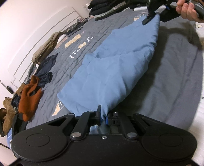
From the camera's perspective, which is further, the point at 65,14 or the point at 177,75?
the point at 65,14

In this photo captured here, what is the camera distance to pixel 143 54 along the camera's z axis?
0.529 feet

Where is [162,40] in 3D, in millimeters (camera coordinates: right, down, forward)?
(171, -127, 220)

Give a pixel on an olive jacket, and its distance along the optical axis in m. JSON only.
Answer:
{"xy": [44, 49], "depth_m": 1.134}

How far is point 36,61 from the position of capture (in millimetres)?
1126

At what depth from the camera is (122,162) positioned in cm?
3.7

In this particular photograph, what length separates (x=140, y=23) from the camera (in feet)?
0.800

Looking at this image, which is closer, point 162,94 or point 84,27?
point 162,94

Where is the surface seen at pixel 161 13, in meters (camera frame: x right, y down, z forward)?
(0.170, -0.210, 0.185)

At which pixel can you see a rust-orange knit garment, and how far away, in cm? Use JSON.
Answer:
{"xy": [29, 94], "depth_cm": 43.7}

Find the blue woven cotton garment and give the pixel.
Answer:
(114, 66)

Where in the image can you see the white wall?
[32, 25]

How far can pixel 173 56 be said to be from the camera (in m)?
0.179

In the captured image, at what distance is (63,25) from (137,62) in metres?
1.853

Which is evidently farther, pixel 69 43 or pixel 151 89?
pixel 69 43

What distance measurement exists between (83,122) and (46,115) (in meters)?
0.317

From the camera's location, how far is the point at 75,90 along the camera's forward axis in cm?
23.2

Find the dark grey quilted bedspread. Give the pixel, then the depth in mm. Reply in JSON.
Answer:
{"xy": [171, 79], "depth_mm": 157}

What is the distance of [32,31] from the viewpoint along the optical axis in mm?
1132

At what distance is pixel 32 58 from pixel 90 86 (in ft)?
4.744

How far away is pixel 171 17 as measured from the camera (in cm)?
17.8

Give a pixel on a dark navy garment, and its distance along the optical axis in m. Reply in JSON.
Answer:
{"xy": [47, 67], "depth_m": 0.693}

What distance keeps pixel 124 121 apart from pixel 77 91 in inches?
6.61
